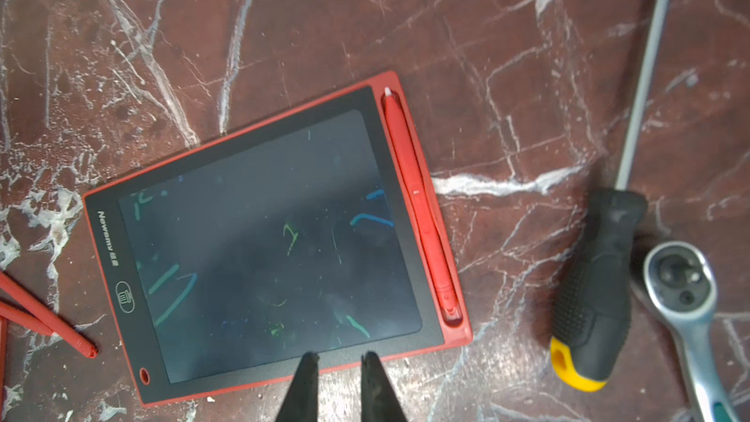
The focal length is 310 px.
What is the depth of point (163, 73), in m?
0.204
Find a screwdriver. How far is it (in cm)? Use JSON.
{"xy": [592, 303], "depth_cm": 14.0}
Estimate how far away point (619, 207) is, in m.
0.139
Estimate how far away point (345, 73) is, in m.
0.179
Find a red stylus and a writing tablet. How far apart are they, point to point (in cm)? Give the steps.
Red stylus: at (396, 122), depth ≈ 17.1 cm
Writing tablet: at (262, 262), depth ≈ 19.3 cm
Difference across the image ≈ 10.8 cm
Depth difference = 19.3 − 17.1 = 2.2 cm
Straight-line distance = √(difference across the image² + depth difference²) = √(10.8² + 2.2²) = 11.0 cm
